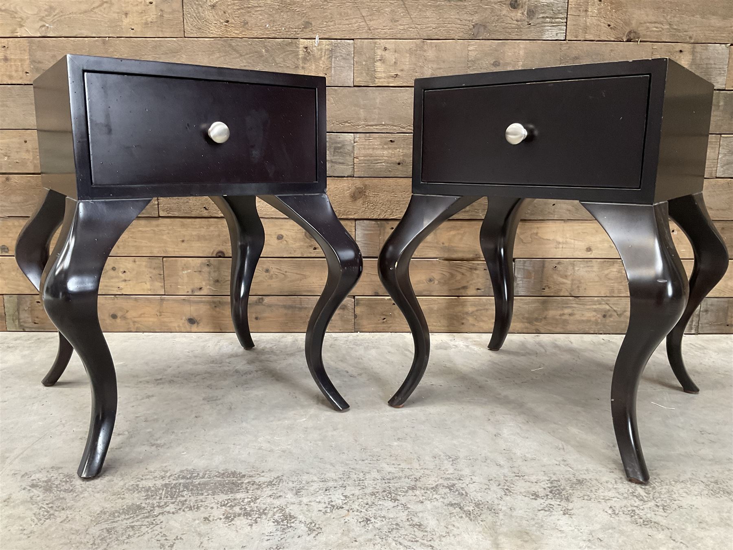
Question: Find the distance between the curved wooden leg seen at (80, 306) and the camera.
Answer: 1219 mm

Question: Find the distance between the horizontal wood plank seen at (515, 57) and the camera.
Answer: 1854 mm

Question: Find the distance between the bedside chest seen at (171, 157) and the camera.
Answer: 1286 mm

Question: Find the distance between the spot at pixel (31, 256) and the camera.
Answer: 1545 mm

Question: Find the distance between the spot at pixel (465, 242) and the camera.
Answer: 1960 mm

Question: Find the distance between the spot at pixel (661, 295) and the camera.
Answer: 1221 mm

